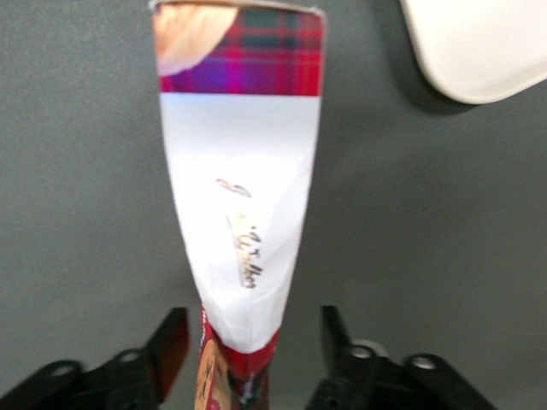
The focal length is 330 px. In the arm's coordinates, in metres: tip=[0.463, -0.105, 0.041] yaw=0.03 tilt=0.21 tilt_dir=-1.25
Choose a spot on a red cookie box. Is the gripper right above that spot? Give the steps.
Red cookie box: pixel (242, 179)
Going straight down, the gripper lands at: (251, 274)
Error right in the image ≈ 0.002 m
Error up in the image ≈ 0.085 m
Image right, in the arm's axes = (cos(yaw), sin(yaw)) = (cos(0.03), sin(0.03)) = (1.000, 0.030)
Image up, in the arm's axes = (-sin(yaw), cos(yaw)) = (-0.030, 1.000)
Move = error right × image right + error up × image up = 0.002 × (1.000, 0.030) + 0.085 × (-0.030, 1.000) = (-0.001, 0.085) m
New position = tip + move = (0.463, -0.105) + (-0.001, 0.085) = (0.462, -0.020) m
Distance to move = √((-0.001)² + 0.085²) = 0.085 m
Lined up (within 0.02 m)? 0.085 ≥ 0.02, so no
